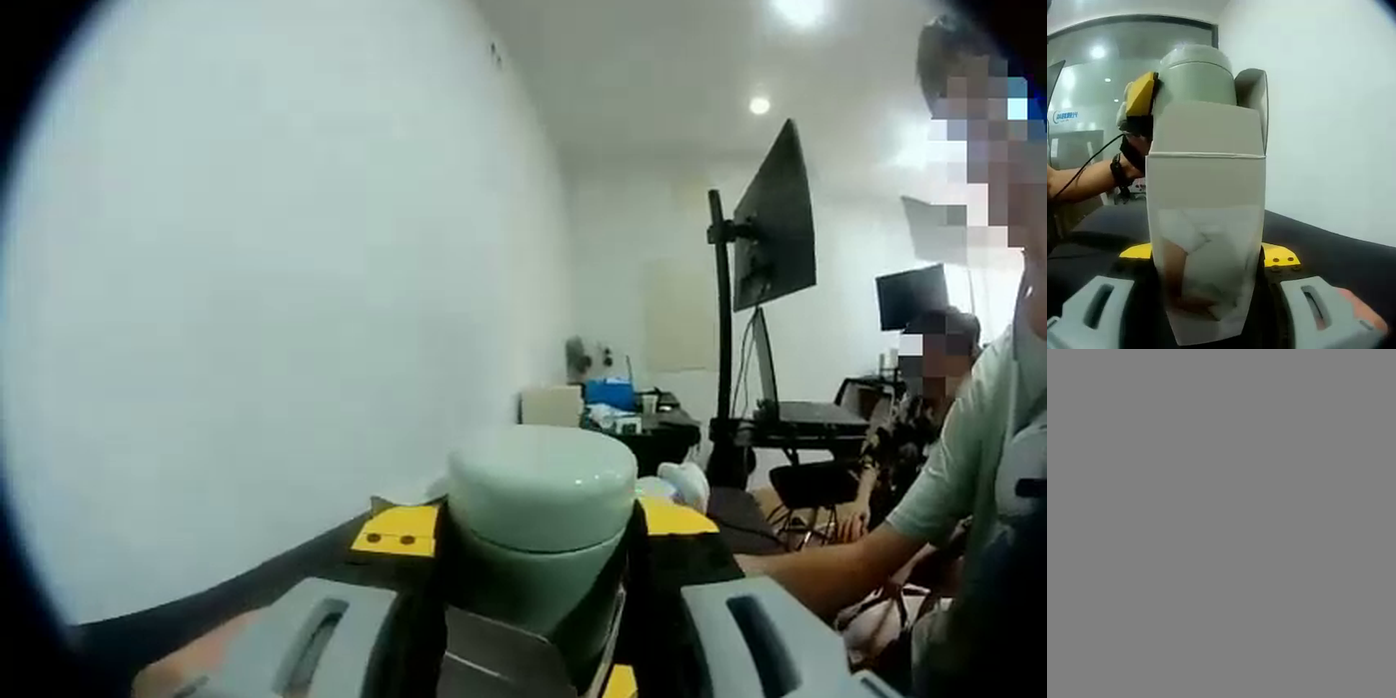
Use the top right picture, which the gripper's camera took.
<question>Is the camera closer to the forearm at (1089, 183) than to the lid at (1197, 55)?</question>
<answer>No.</answer>
<question>Nearer to camera: point (1257, 153), or point (1141, 55)?</question>
<answer>Point (1257, 153).</answer>
<question>How much farther from the viewer is point (1301, 200) than point (1224, 145) (inches)?</question>
<answer>Approx. 15.3 inches.</answer>
<question>From where this photo was taken, how far away is point (1273, 180) (inches)?</question>
<answer>Approx. 23.1 inches.</answer>
<question>Point (1163, 56) from the forearm at (1089, 183), distance (inches)?</question>
<answer>Approx. 43.8 inches.</answer>
<question>Depth reading at point (1152, 191) (inches)?</question>
<answer>Approx. 2.7 inches.</answer>
<question>Measure point (1301, 200) to the lid at (1197, 55), straight line. In inches, please.</question>
<answer>Approx. 20.0 inches.</answer>
